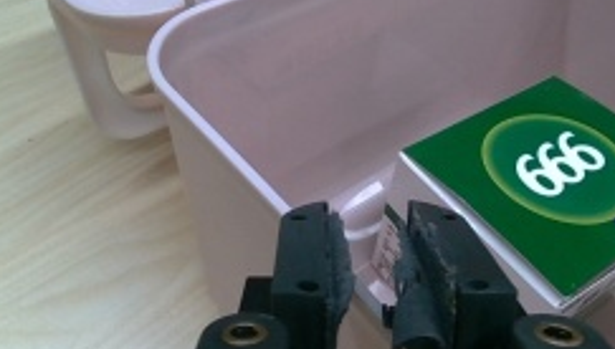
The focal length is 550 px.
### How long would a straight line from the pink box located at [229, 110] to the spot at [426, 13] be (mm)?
Roughly 99 mm

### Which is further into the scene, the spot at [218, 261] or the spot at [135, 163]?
The spot at [135, 163]

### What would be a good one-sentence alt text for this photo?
A black gripper reaches over a pale pink bin with a green-topped box inside it.

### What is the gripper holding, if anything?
Nothing, as far as can be seen

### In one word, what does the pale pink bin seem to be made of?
Plastic

